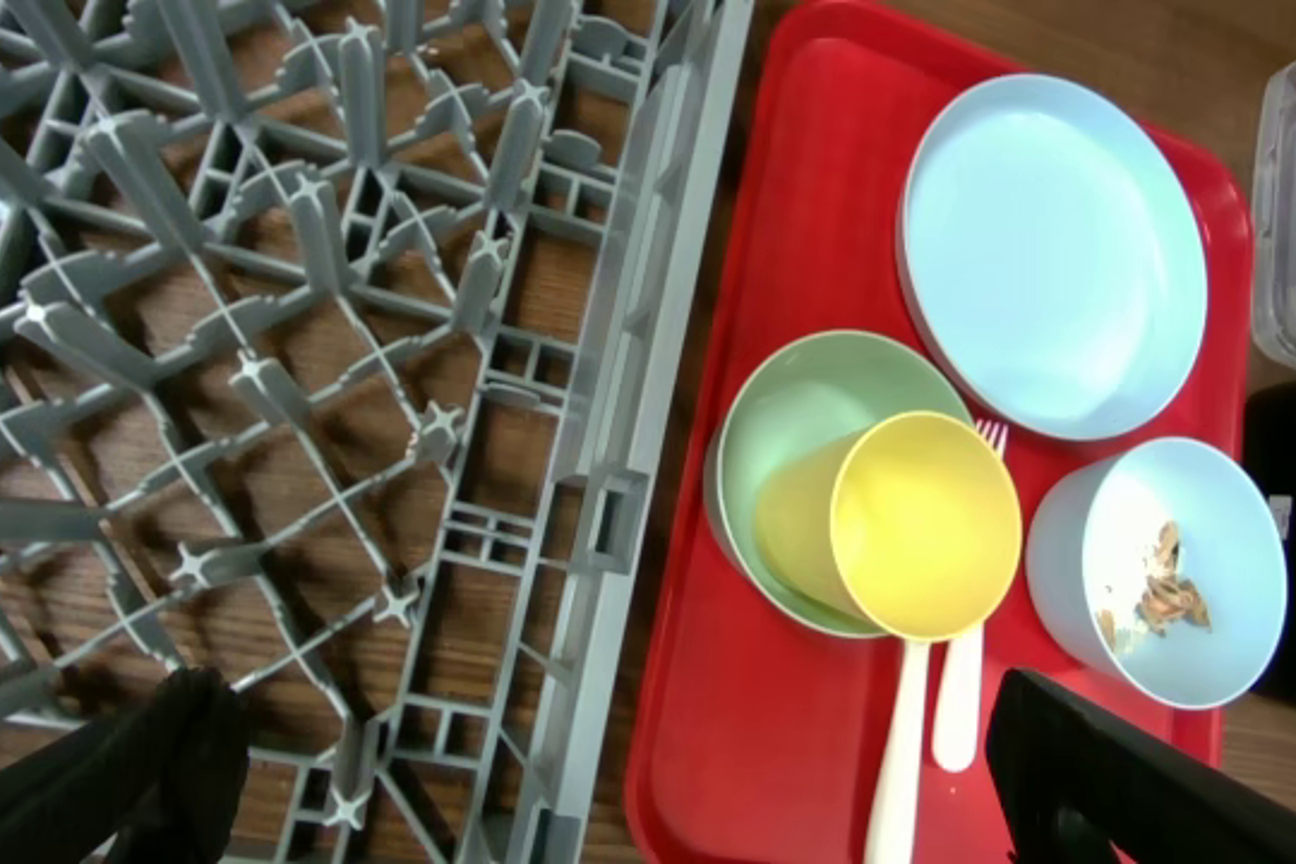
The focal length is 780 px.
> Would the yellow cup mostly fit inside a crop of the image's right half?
Yes
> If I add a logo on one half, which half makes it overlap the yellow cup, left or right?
Right
